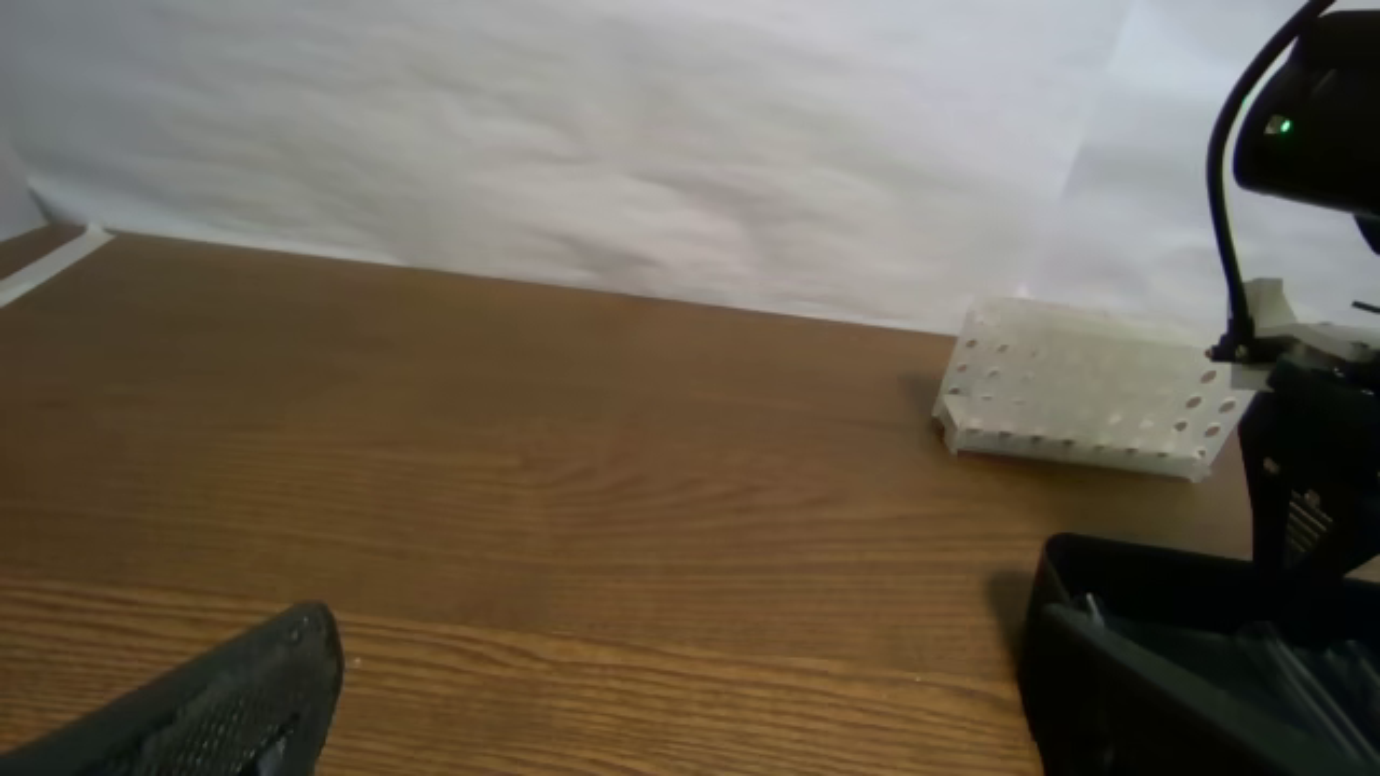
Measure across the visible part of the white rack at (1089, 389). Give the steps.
Actual span ≈ 10.4 cm
Edge pixels: (1089, 464), (1108, 312)
Apparent span = √((1108 - 1089)² + (464 - 312)²) = 153 px
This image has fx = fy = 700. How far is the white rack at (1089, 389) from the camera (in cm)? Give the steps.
Distance = focal length · actual span / apparent span = 700 · 10.4 / 153 = 47.6 cm
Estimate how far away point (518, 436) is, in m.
0.432
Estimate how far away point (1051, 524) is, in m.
0.416
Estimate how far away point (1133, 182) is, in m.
0.568
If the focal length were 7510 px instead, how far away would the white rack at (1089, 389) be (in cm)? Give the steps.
Distance = focal length · actual span / apparent span = 7510 · 10.4 / 153 = 510.5 cm
